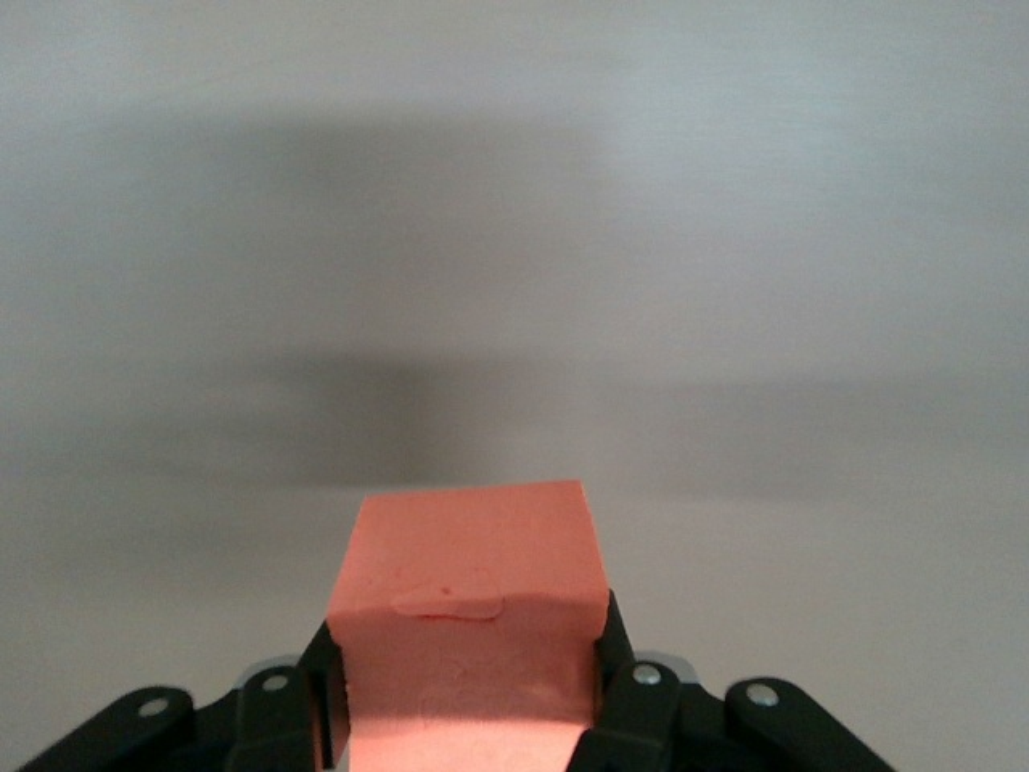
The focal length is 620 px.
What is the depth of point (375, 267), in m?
0.275
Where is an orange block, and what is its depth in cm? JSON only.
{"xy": [467, 618], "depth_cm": 13.0}
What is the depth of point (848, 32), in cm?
23.7
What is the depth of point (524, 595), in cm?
13.0
